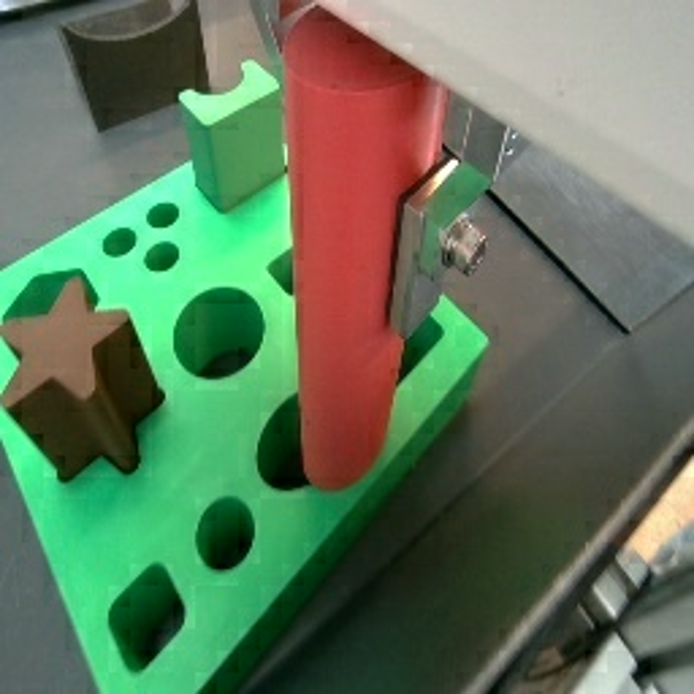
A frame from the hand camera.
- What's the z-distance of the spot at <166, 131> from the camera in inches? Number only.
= 16.7
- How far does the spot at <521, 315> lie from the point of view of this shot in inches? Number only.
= 13.0
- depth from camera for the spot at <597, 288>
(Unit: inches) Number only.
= 13.2
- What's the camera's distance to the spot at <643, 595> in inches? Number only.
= 9.4
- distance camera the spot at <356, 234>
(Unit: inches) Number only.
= 4.5
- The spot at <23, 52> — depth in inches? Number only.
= 19.0
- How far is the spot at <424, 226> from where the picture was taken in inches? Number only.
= 4.3
